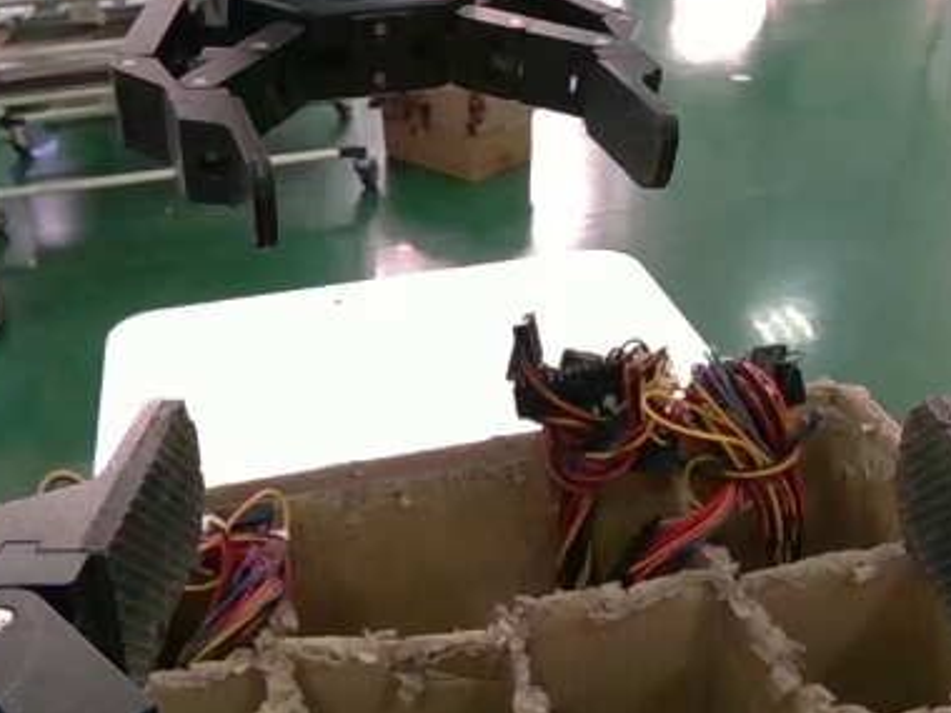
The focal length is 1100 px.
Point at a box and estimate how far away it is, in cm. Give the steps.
Position in the image: (454, 133)
Endpoints: (386, 133), (529, 133)
Size in the image = 529 − 386 = 143 px
Actual size ≈ 46.4 cm
Distance = focal length × actual size / size in the image = 1100 × 46.4 / 143 = 356.9 cm
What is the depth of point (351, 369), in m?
1.07
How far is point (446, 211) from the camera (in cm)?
307.1
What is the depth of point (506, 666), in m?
0.43
